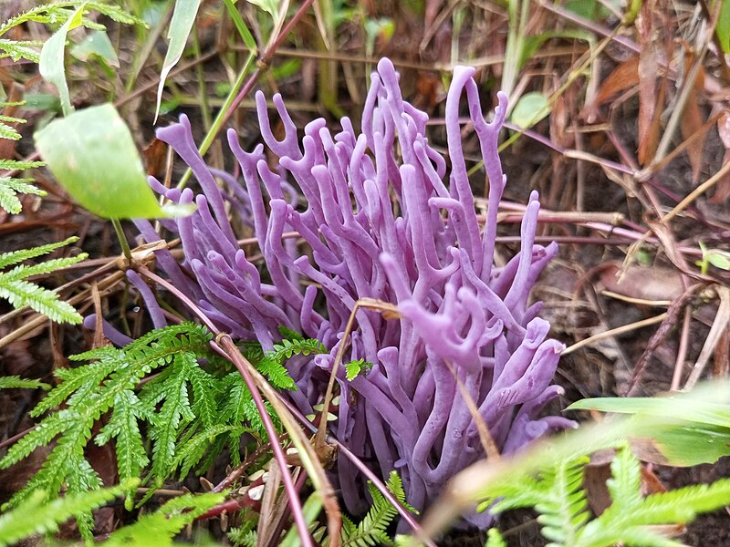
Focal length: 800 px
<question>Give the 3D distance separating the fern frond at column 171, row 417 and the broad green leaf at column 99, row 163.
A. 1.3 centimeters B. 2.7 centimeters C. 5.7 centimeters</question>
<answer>C. 5.7 centimeters</answer>
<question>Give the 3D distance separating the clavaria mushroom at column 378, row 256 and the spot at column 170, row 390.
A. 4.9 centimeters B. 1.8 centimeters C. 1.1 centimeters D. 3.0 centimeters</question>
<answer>A. 4.9 centimeters</answer>
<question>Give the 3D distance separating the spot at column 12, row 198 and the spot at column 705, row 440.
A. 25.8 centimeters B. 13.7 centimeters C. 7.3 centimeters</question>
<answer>B. 13.7 centimeters</answer>
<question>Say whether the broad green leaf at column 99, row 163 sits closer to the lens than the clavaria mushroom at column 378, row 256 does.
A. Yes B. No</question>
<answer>A. Yes</answer>
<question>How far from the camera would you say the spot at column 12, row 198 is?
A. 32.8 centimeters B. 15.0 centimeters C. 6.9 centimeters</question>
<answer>B. 15.0 centimeters</answer>
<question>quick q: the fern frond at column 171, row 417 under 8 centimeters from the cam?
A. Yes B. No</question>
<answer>B. No</answer>
